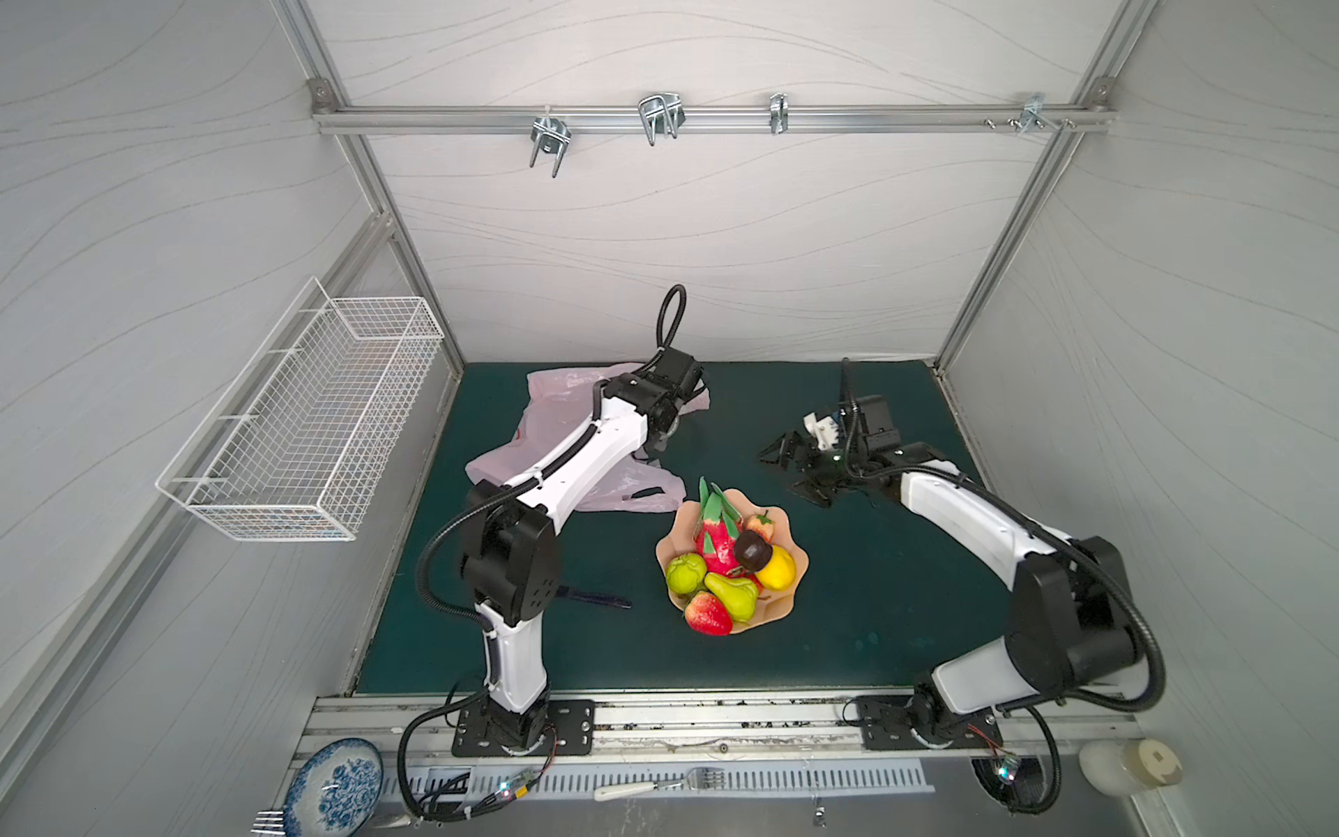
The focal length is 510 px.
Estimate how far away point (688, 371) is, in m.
0.716
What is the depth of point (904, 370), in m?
1.259
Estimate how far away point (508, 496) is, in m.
0.482
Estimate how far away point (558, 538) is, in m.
0.493
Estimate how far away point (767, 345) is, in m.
1.259
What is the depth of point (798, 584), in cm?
84.5
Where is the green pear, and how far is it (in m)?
(738, 596), 0.804 m
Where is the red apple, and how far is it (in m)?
(704, 610), 0.770 m
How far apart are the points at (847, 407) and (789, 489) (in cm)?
23.0
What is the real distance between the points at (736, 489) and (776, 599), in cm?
20.3
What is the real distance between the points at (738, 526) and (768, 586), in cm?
11.3
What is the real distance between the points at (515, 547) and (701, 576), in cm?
40.7
